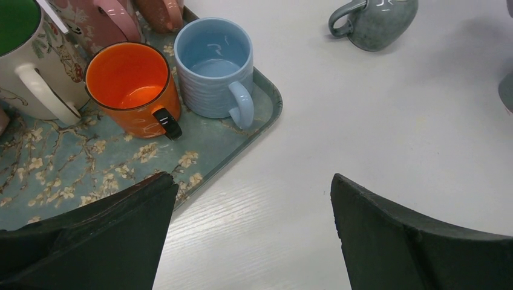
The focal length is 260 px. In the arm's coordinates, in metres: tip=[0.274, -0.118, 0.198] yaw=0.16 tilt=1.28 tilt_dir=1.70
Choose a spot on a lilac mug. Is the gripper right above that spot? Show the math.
Lilac mug: pixel (100, 21)
Spot straight below the gripper: (243, 219)
Gap right in the picture: about -0.173 m
Gap up in the picture: about 0.205 m
Picture right, in the arm's axes = (cos(yaw), sin(yaw)) = (cos(0.16), sin(0.16)) = (0.987, 0.159)
Picture up, in the arm's axes = (-sin(yaw), cos(yaw)) = (-0.159, 0.987)
Move = gap right * picture right + gap up * picture up = -0.173 * (0.987, 0.159) + 0.205 * (-0.159, 0.987) = (-0.203, 0.175) m
Goal = tip + move = (0.274, -0.118) + (-0.203, 0.175) = (0.071, 0.057) m
Distance to move = sqrt((-0.203)^2 + 0.175^2) = 0.268 m
Lined up (within 0.02 m)? 0.268 >= 0.02, so no
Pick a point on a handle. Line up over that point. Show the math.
Handle: pixel (63, 109)
Spot straight below the gripper: (243, 219)
Gap right in the picture: about -0.191 m
Gap up in the picture: about 0.097 m
Picture right, in the arm's axes = (cos(yaw), sin(yaw)) = (cos(0.16), sin(0.16)) = (0.987, 0.159)
Picture up, in the arm's axes = (-sin(yaw), cos(yaw)) = (-0.159, 0.987)
Move = gap right * picture right + gap up * picture up = -0.191 * (0.987, 0.159) + 0.097 * (-0.159, 0.987) = (-0.204, 0.065) m
Goal = tip + move = (0.274, -0.118) + (-0.204, 0.065) = (0.070, -0.053) m
Distance to move = sqrt((-0.204)^2 + 0.065^2) = 0.214 m
Lined up already (within 0.02 m)? 0.214 >= 0.02, so no
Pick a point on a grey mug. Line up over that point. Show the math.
Grey mug: pixel (380, 18)
Spot straight below the gripper: (243, 219)
Gap right in the picture: about 0.185 m
Gap up in the picture: about 0.275 m
Picture right, in the arm's axes = (cos(yaw), sin(yaw)) = (cos(0.16), sin(0.16)) = (0.987, 0.159)
Picture up, in the arm's axes = (-sin(yaw), cos(yaw)) = (-0.159, 0.987)
Move = gap right * picture right + gap up * picture up = 0.185 * (0.987, 0.159) + 0.275 * (-0.159, 0.987) = (0.139, 0.301) m
Goal = tip + move = (0.274, -0.118) + (0.139, 0.301) = (0.413, 0.183) m
Distance to move = sqrt(0.139^2 + 0.301^2) = 0.332 m
Lined up already (within 0.02 m)? 0.332 >= 0.02, so no
